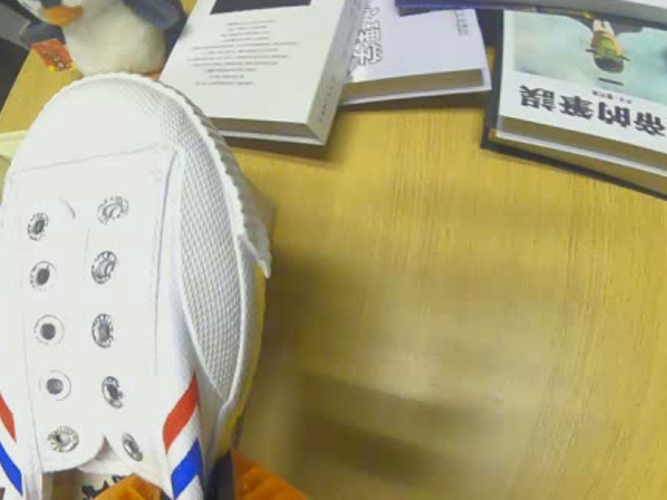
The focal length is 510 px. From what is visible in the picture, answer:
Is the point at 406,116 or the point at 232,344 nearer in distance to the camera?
the point at 232,344

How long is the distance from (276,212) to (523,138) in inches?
8.47

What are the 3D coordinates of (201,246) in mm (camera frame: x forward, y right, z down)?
(113, -30, -1)

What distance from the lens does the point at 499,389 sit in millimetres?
350

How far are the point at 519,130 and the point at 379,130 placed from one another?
12.5 cm

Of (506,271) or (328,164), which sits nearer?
(506,271)

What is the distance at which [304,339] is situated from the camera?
0.40 meters

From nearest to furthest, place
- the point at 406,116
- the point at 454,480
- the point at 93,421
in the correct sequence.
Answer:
1. the point at 93,421
2. the point at 454,480
3. the point at 406,116

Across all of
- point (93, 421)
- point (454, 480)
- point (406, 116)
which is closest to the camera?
point (93, 421)

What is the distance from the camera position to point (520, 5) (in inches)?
13.79

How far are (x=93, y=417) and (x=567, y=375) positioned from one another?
1.100 ft

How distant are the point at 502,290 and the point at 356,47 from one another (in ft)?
0.81

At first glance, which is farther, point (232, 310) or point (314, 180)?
point (314, 180)

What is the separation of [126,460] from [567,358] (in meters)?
0.33

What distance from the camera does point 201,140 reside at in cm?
11.9

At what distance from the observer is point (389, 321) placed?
384 mm

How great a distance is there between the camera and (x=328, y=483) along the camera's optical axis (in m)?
0.36

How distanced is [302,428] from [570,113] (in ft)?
1.09

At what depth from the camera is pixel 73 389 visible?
0.11 metres

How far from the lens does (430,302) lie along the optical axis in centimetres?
38.0

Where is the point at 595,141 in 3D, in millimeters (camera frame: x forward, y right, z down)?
(323, 192, -86)

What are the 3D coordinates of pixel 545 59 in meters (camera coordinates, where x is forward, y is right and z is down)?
(0.337, 0.169, -0.159)

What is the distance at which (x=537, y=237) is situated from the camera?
0.37 m
